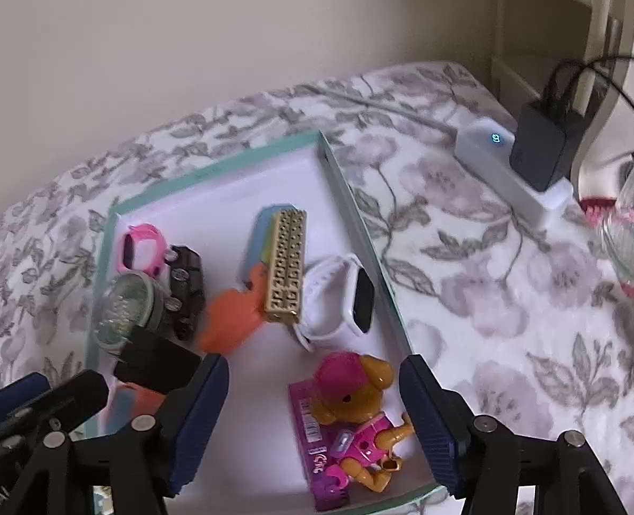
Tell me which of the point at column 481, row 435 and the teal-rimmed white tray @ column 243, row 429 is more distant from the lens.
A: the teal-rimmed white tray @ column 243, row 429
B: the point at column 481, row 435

A

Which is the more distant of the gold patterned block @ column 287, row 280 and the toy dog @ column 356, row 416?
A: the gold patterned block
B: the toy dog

A

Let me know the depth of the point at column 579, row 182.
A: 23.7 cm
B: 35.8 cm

A

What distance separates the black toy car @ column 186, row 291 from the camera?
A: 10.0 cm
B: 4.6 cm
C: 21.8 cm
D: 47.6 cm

C

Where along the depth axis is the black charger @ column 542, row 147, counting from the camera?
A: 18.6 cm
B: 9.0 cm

A

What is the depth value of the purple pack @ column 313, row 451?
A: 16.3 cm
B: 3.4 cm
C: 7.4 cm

A

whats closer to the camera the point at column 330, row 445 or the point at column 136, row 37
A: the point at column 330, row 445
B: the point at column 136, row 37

A

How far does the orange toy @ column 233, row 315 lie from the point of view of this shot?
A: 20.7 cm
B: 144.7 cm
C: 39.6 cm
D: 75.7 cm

A

